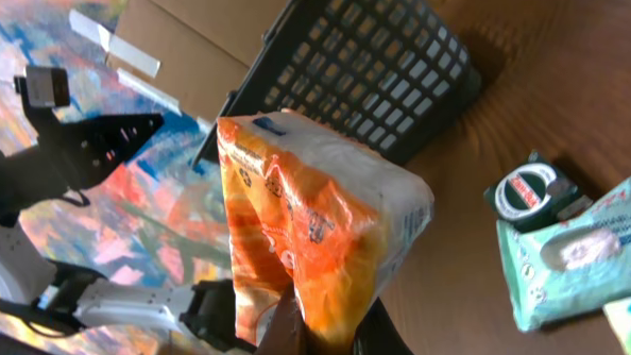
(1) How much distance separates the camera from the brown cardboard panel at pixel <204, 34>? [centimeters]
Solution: 85.6 cm
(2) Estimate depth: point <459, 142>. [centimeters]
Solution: 46.2 cm
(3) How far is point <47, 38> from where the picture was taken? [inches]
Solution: 34.3 in
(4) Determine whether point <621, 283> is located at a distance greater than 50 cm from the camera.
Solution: no
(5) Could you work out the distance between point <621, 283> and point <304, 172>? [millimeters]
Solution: 238 mm
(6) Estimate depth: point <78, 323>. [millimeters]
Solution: 546 mm
